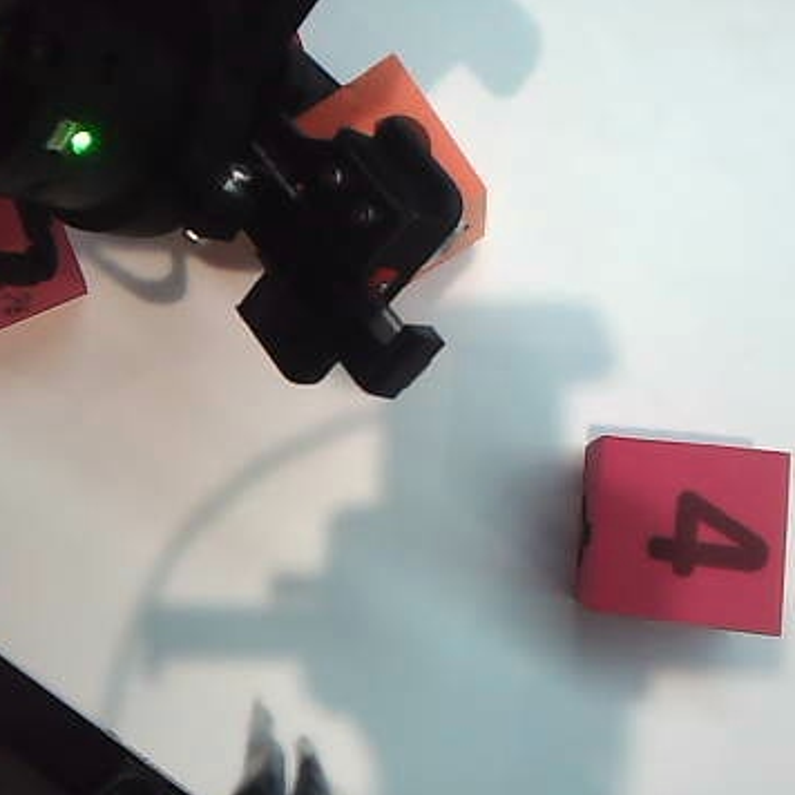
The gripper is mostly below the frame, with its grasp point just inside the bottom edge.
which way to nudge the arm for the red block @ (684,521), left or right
right
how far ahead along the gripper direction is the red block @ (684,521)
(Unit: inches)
6.2 inches
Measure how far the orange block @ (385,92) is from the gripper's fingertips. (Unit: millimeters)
241 millimeters
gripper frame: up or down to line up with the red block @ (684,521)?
down
